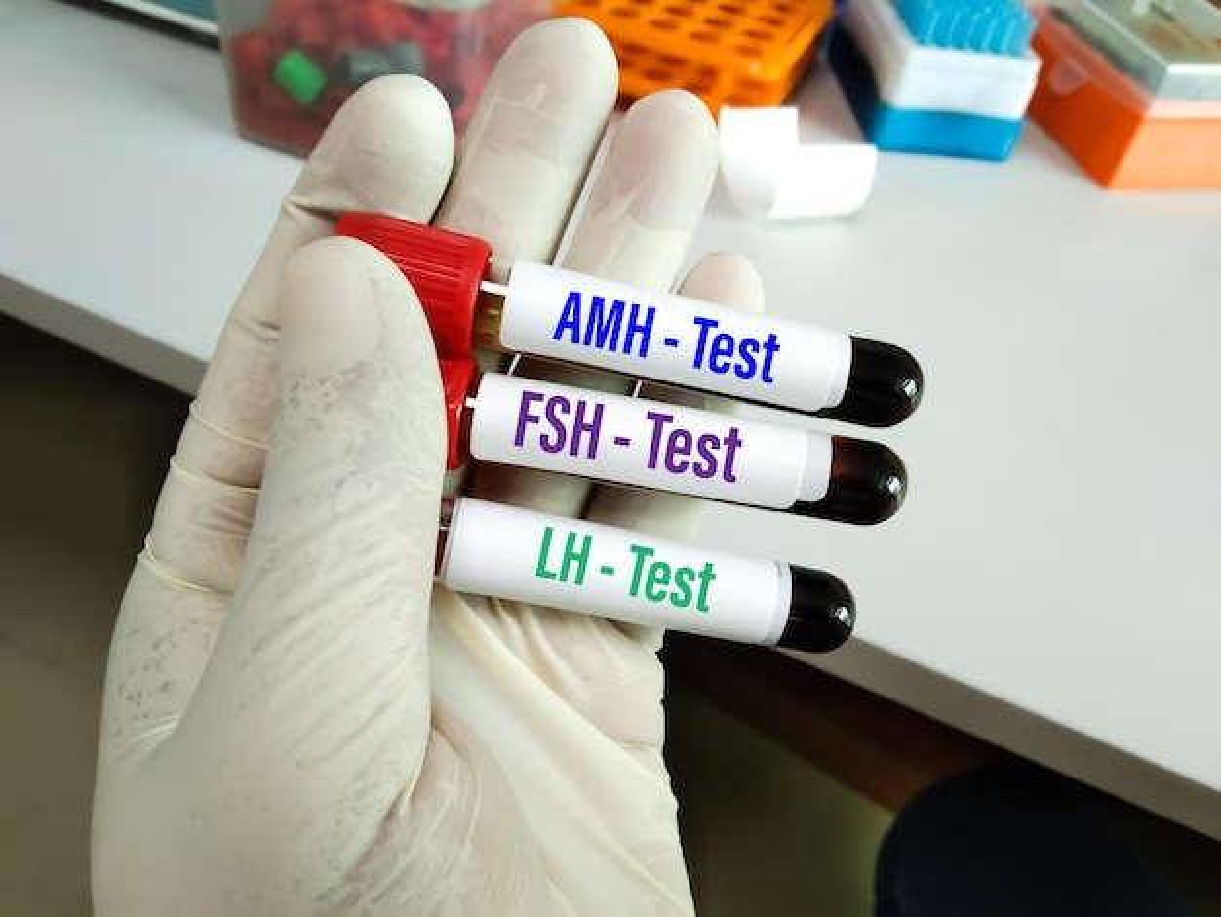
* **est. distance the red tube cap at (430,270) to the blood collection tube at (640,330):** 3.1 centimetres.
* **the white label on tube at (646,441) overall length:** 5.1 centimetres.
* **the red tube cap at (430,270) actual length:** 2.2 centimetres.
